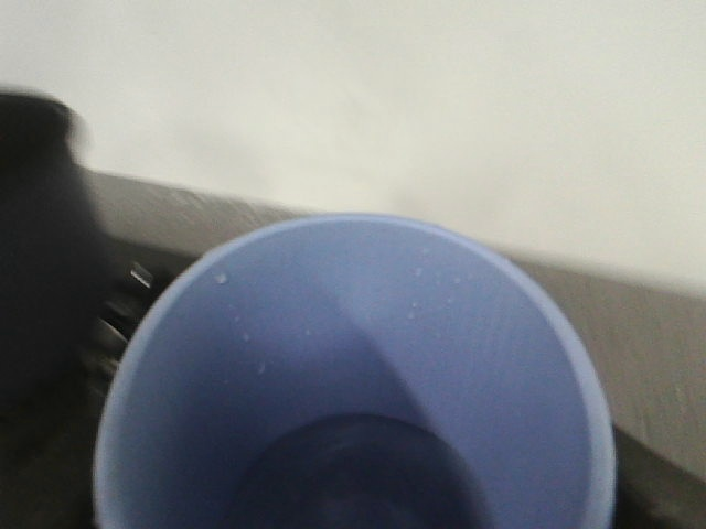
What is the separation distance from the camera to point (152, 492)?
0.073 metres

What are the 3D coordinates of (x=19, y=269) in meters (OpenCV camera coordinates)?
(-0.121, 0.007, 0.200)

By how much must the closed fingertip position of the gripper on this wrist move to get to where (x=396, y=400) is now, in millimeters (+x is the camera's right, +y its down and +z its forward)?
(8, 2, 7)

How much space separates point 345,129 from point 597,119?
0.569 feet

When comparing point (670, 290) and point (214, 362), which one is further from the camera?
point (670, 290)

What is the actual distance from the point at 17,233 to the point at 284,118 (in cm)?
25.9

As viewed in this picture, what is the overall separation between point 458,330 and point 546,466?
0.108 ft

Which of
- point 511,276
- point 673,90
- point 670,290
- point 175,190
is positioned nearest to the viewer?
point 511,276

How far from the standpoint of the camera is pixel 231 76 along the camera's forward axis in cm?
42.4

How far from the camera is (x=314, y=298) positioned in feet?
0.364

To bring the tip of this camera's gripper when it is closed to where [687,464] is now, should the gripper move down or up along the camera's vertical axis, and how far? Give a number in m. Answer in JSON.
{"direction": "down", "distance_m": 0.077}

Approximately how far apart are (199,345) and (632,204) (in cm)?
35.6

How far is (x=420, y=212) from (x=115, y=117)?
0.939ft

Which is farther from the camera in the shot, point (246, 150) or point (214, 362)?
point (246, 150)

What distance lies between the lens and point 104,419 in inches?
2.79

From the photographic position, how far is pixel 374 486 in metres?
0.122

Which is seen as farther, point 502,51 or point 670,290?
point 670,290

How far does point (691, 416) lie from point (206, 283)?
0.314 m

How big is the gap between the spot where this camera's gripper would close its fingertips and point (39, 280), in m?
0.154

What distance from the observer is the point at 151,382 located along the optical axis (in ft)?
0.263

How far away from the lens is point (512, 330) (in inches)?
3.82

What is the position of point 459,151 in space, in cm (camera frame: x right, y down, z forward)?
(7.9, -7.2, 39.1)

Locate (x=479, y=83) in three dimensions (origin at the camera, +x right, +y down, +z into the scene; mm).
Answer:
(86, -112, 362)

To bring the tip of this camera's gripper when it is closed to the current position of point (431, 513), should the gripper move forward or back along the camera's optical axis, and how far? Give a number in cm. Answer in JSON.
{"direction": "back", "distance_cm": 3.6}

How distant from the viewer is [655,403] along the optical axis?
31.1cm

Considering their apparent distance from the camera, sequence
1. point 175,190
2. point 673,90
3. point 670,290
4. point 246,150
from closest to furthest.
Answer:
1. point 673,90
2. point 670,290
3. point 246,150
4. point 175,190

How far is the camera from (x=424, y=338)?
0.113 m
